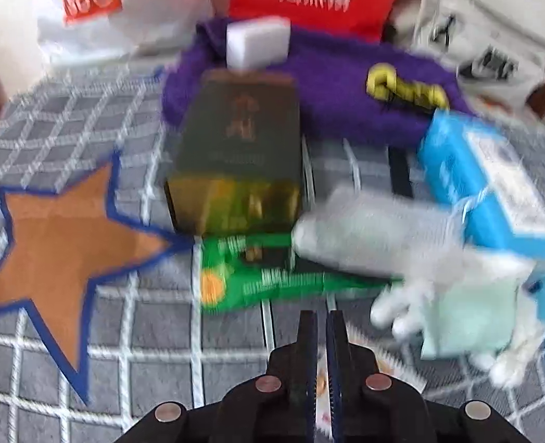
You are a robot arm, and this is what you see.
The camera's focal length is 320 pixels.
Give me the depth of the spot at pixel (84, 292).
0.178 metres
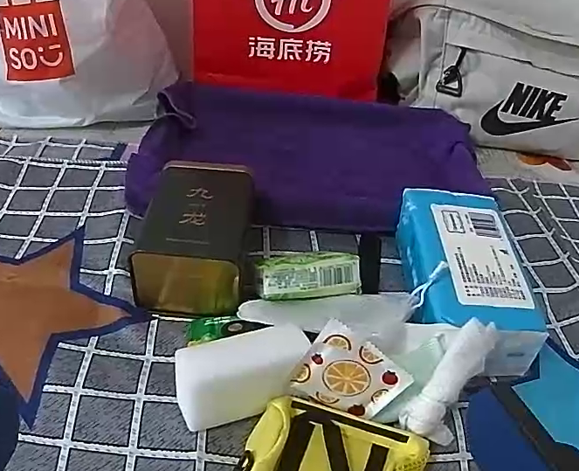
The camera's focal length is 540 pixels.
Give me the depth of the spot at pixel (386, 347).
0.345 metres
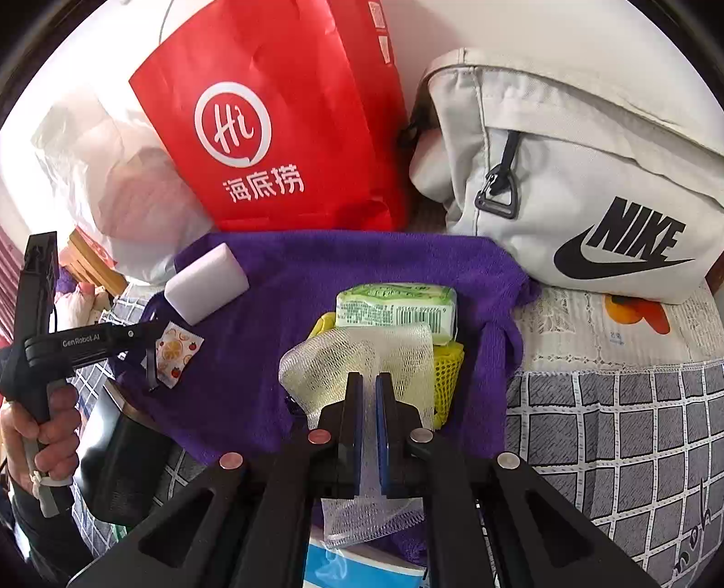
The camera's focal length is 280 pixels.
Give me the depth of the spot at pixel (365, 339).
0.141 metres
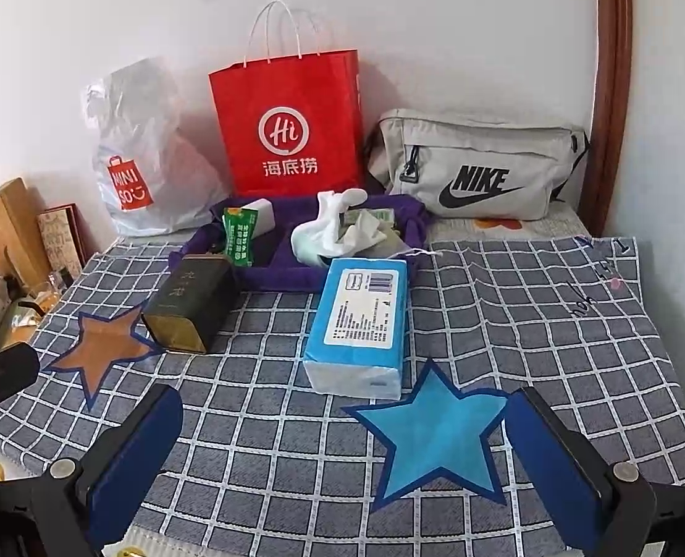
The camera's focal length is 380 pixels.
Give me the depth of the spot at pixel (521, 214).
0.596 metres
